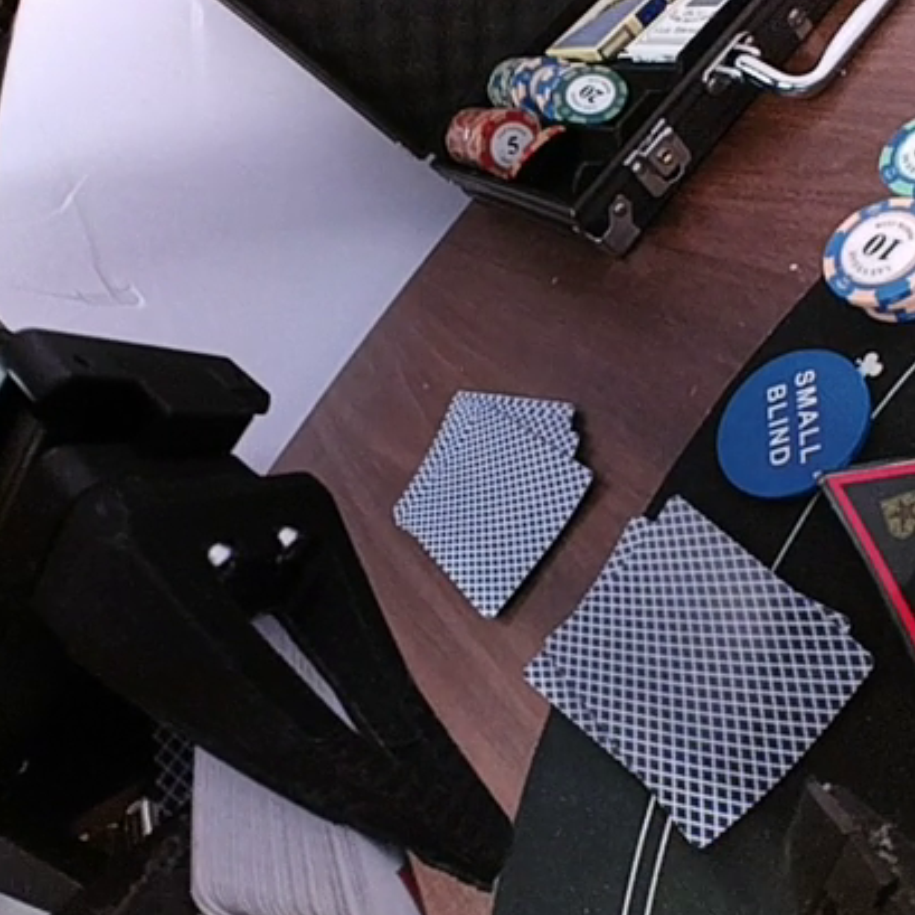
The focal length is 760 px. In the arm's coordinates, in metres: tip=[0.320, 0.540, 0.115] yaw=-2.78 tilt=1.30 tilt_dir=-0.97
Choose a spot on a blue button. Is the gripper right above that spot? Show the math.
Blue button: pixel (795, 426)
Spot straight below the gripper: (793, 896)
Error right in the picture ~ 0.035 m
Error up in the picture ~ 0.120 m
Picture right, in the arm's axes = (cos(yaw), sin(yaw)) = (cos(-2.78), sin(-2.78)) = (-0.935, -0.354)
Picture up, in the arm's axes = (-sin(yaw), cos(yaw)) = (0.354, -0.935)
Move = error right * picture right + error up * picture up = 0.035 * (-0.935, -0.354) + 0.120 * (0.354, -0.935) = (0.010, -0.125) m
Goal = tip + move = (0.320, 0.540) + (0.010, -0.125) = (0.330, 0.415) m
Distance to move = sqrt(0.010**2 + (-0.125)**2) = 0.125 m
Lined up (within 0.02 m)? 0.125 >= 0.02, so no
